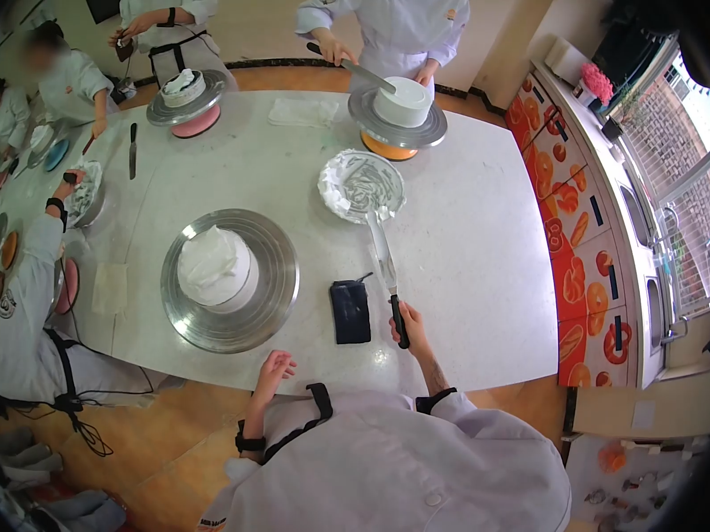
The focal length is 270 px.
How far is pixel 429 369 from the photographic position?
522 mm

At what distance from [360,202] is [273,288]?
1.203 feet

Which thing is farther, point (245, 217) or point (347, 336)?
point (347, 336)

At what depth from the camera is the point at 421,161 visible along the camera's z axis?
82.5 centimetres

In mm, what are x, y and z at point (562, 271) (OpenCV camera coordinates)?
(1615, 52, 1666)

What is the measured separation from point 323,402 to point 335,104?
912 millimetres

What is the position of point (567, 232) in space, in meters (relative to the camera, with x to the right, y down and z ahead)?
(1.584, -0.232, 1.555)

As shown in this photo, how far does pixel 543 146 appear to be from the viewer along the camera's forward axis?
173.2 centimetres

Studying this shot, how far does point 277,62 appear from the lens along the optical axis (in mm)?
2189

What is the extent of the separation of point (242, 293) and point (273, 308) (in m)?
0.068

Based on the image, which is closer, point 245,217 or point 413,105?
point 245,217

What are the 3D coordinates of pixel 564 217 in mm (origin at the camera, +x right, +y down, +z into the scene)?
(1590, -349, 1579)

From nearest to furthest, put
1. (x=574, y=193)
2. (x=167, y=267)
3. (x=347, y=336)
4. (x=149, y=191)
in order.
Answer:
1. (x=167, y=267)
2. (x=347, y=336)
3. (x=149, y=191)
4. (x=574, y=193)

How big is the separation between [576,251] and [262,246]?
2.033 metres

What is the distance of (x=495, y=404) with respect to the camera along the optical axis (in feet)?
4.998

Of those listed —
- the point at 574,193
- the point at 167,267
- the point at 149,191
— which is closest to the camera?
the point at 167,267

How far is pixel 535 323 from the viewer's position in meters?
0.717

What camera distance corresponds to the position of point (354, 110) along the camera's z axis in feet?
2.200

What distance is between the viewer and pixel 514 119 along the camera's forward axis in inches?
81.61

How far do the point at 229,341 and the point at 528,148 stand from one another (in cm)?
268.8

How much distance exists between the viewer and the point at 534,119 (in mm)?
1720

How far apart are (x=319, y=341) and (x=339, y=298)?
0.112 meters

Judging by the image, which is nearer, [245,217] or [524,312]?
[245,217]
